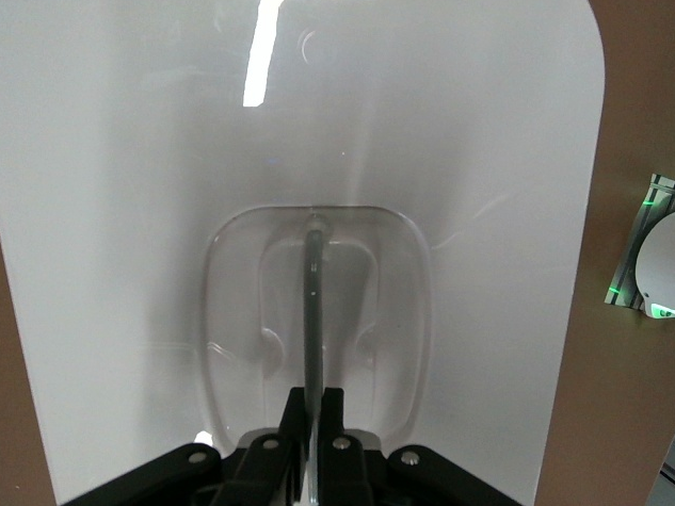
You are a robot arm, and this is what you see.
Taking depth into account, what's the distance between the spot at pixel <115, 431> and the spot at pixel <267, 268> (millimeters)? 92 mm
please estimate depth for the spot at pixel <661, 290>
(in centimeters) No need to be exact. 57 cm
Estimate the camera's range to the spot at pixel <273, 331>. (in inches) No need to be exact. 7 in
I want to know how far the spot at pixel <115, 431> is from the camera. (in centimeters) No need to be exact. 17 cm
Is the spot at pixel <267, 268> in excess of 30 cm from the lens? no
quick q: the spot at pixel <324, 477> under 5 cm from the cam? no
